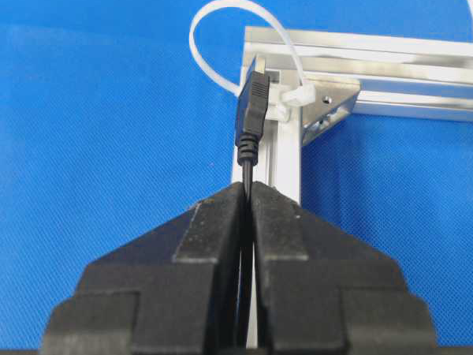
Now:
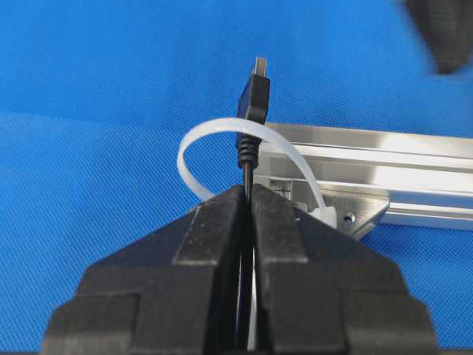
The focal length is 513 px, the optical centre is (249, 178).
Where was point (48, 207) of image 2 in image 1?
[80, 100]
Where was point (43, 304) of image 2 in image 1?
[79, 169]
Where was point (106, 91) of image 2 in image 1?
[126, 11]
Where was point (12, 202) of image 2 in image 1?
[50, 95]
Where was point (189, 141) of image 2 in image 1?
[201, 16]
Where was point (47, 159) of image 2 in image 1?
[78, 64]
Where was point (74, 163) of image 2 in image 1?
[101, 67]
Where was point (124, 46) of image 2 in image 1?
out of view
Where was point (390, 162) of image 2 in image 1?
[362, 57]
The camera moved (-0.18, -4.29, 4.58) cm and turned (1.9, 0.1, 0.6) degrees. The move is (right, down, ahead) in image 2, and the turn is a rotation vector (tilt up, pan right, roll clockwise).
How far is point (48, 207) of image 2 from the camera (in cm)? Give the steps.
In image 1: (80, 100)
Lens distortion: small
With the camera's turn undone = (80, 100) rotated by (-1.9, -0.1, -0.6) degrees = (79, 119)
Parallax in y = 119 - 207 = -88 px
Pixels from centre = 119 - 178 = -59 px
Depth = (focal length * move down - pixels from centre * move ahead) / parallax = (513 * (-4.29) - (-59) * 4.58) / (-88) = (-2200.77 - (-270.22)) / (-88) = -1930.55 / (-88) = 21.9 cm
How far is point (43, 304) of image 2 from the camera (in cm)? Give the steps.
In image 1: (79, 169)
Lens distortion: small
With the camera's turn undone = (79, 169) rotated by (-1.9, -0.1, -0.6) degrees = (78, 188)
Parallax in y = 188 - 304 = -116 px
Pixels from centre = 188 - 178 = 10 px
Depth = (focal length * move down - pixels from centre * move ahead) / parallax = (513 * (-4.29) - 10 * 4.58) / (-116) = (-2200.77 - 45.8) / (-116) = -2246.57 / (-116) = 19.4 cm
